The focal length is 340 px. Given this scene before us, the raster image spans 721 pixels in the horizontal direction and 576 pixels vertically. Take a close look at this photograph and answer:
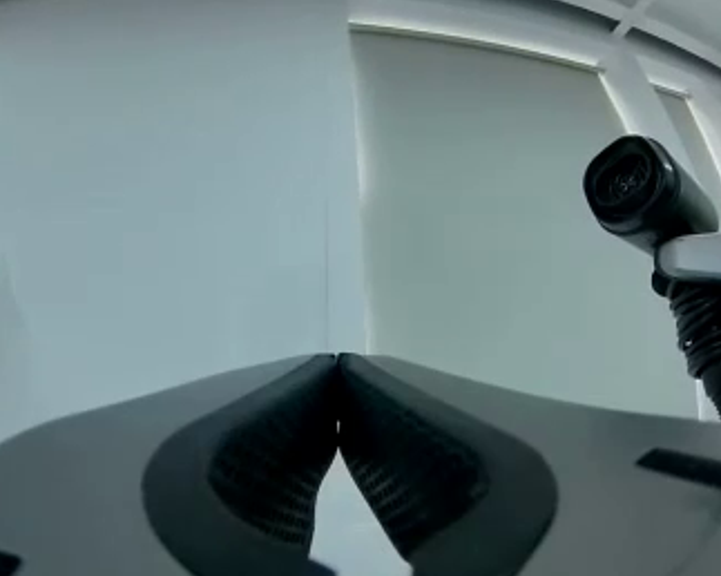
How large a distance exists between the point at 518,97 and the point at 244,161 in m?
1.38

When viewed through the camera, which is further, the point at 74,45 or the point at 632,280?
the point at 632,280

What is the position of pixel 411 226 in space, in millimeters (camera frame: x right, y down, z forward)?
(186, -215, 1192)

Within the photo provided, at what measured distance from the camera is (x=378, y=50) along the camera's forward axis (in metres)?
1.32

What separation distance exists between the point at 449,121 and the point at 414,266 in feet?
2.24

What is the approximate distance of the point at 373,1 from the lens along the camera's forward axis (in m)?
1.21

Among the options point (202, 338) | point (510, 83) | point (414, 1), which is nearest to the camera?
point (202, 338)

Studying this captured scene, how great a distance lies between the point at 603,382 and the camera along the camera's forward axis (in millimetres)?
1225

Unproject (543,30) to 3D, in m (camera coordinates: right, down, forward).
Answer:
(1.067, -1.358, 1.389)

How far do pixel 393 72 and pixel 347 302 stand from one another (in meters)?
1.09

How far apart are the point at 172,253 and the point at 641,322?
1.84m

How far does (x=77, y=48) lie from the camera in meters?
0.89

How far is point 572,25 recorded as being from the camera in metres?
1.45

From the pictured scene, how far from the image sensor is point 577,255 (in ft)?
4.27

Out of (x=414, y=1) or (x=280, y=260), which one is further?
(x=414, y=1)

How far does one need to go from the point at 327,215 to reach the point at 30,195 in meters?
1.00

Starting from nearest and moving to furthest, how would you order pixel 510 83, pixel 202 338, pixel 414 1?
pixel 202 338 < pixel 414 1 < pixel 510 83

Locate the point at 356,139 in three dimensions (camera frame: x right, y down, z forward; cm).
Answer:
(-1.1, -49.0, 104.2)

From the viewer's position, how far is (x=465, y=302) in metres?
1.18

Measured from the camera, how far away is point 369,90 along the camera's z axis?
4.165 feet

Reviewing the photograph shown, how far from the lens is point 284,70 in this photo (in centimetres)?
104.4

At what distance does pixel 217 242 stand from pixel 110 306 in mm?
356

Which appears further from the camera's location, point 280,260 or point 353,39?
point 353,39
